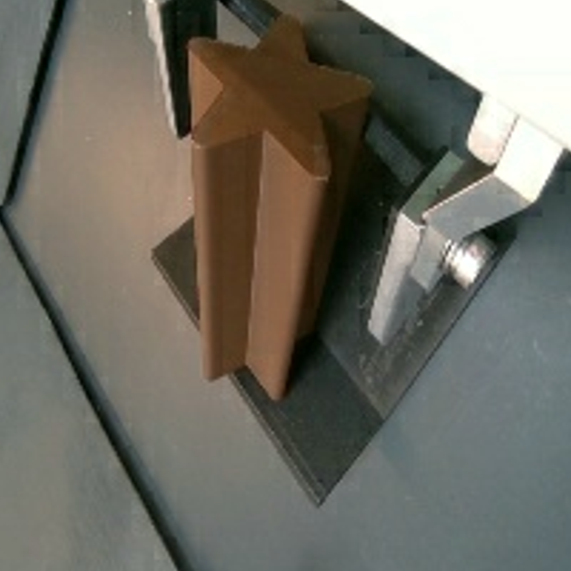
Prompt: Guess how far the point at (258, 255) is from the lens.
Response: It's about 5.7 inches away.

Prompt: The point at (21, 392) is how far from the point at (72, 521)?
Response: My estimate is 3.2 inches.

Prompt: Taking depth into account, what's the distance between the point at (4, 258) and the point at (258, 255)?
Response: It's about 11.4 inches.

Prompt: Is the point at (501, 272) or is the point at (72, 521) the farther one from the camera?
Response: The point at (72, 521), by depth.

